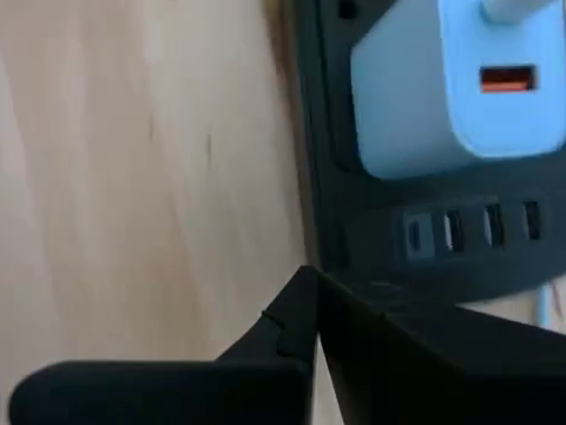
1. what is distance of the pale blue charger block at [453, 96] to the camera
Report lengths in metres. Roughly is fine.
0.07
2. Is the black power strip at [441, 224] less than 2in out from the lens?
No
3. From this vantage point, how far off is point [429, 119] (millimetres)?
79
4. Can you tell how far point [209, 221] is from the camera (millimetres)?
133
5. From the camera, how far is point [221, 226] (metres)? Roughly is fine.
0.13
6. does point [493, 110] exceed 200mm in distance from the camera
No
